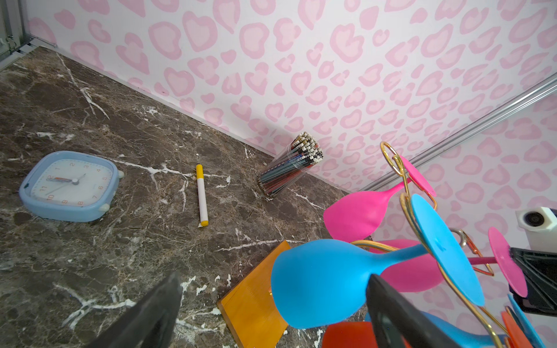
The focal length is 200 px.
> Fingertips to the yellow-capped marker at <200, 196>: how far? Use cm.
roughly 36.2 centimetres
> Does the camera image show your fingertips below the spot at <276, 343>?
no
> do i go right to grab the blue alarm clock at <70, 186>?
no
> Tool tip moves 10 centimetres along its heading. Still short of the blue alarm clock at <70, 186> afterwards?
yes
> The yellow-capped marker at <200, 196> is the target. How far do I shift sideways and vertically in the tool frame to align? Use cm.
left by 14.8 centimetres / down by 14.3 centimetres
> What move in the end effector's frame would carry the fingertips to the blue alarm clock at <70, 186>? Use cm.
left by 28.1 centimetres / down by 5.0 centimetres / forward by 18.1 centimetres
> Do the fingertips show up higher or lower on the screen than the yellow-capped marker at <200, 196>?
lower
